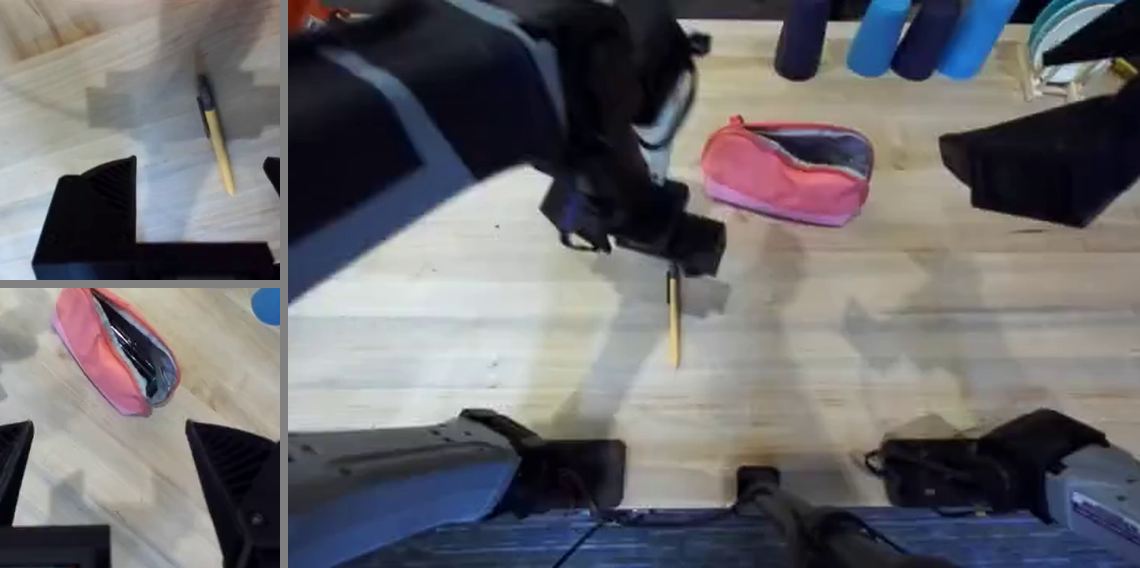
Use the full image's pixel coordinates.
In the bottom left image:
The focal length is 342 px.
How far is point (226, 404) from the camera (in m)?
0.548
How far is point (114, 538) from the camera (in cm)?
48.5
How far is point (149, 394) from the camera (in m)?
0.509
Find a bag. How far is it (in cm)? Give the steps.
Location: (115, 352)
Edge pixels: (62, 289), (164, 403)
Apparent size = √((164 − 62)² + (403 − 289)²) = 153 px
True size ≈ 22.5 cm
Depth = focal length × true size ÷ apparent size = 342 × 22.5 ÷ 153 = 50.3 cm
